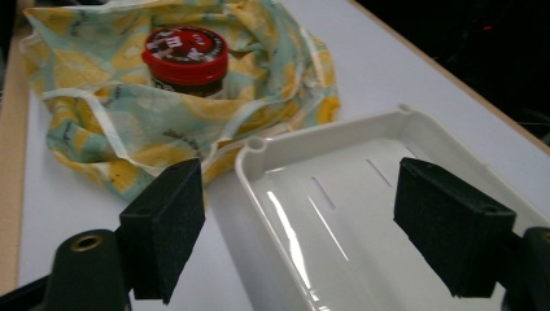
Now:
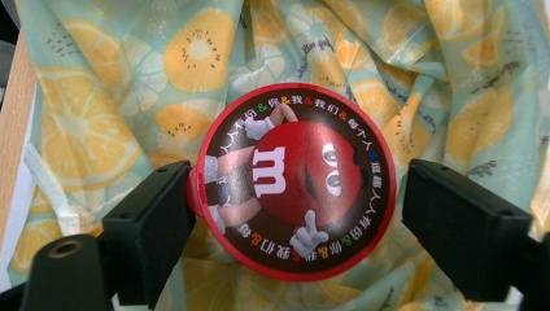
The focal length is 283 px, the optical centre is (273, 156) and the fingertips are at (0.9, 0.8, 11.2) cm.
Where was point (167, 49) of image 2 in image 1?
[113, 59]
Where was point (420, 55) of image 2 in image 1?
[248, 42]
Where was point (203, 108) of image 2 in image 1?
[140, 73]
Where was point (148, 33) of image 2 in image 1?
[100, 53]
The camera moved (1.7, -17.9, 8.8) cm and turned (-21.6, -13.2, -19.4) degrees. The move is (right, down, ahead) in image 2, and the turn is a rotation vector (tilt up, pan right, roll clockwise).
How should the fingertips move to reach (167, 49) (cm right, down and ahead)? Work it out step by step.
Match in image 1: (113, 59)
Lens distortion: small
Corrected for the turn = (113, 59) rotated by (21.6, 13.2, 19.4) degrees = (226, -116)
Parallax in y = -116 - 49 = -165 px
Pixels from centre = -116 - 156 = -272 px
Depth = (focal length * move down - pixels from centre * move ahead) / parallax = (283 * (-17.9) - (-272) * 8.8) / (-165) = (-5065.7 - (-2393.6)) / (-165) = -2672.1 / (-165) = 16.2 cm
Right of the camera = (x - centre x) * depth / focal length = (167 - 273) * 16.2 / 283 = -6.1 cm
Down from the camera = (y - centre y) * depth / focal length = (49 - 156) * 16.2 / 283 = -6.1 cm
From the fingertips = (right, down, depth) - fingertips = (-6.1, -6.1, 16.2) - (0.9, 0.8, 11.2) = (-7.0, -6.9, 5.0) cm
Between the fingers? no
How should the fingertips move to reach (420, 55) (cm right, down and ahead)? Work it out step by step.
Match in image 1: (248, 42)
Lens distortion: small
Corrected for the turn = (248, 42) rotated by (21.6, 13.2, 19.4) degrees = (389, -107)
Parallax in y = -107 - 55 = -162 px
Pixels from centre = -107 - 156 = -263 px
Depth = (focal length * move down - pixels from centre * move ahead) / parallax = (283 * (-17.9) - (-263) * 8.8) / (-162) = (-5065.7 - (-2314.4)) / (-162) = -2751.3 / (-162) = 17.0 cm
Right of the camera = (x - centre x) * depth / focal length = (420 - 273) * 17.0 / 283 = 8.8 cm
Down from the camera = (y - centre y) * depth / focal length = (55 - 156) * 17.0 / 283 = -6.1 cm
From the fingertips = (right, down, depth) - fingertips = (8.8, -6.1, 17.0) - (0.9, 0.8, 11.2) = (7.9, -6.9, 5.8) cm
Between the fingers? no
